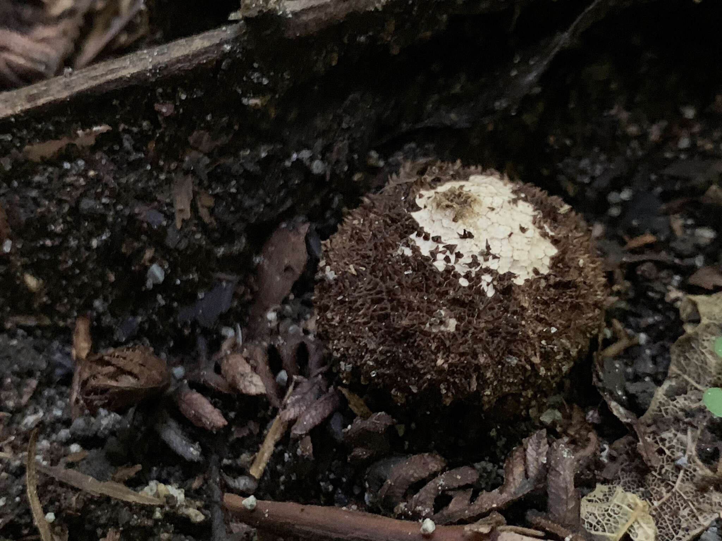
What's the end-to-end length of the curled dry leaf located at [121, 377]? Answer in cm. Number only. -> 1.1
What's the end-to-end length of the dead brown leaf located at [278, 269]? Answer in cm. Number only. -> 1.6
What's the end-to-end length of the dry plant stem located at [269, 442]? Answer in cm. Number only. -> 1.2
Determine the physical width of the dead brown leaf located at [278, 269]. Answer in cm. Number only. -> 0.6
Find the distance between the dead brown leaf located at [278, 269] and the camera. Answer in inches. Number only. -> 4.9
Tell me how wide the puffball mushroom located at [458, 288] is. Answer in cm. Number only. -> 3.3
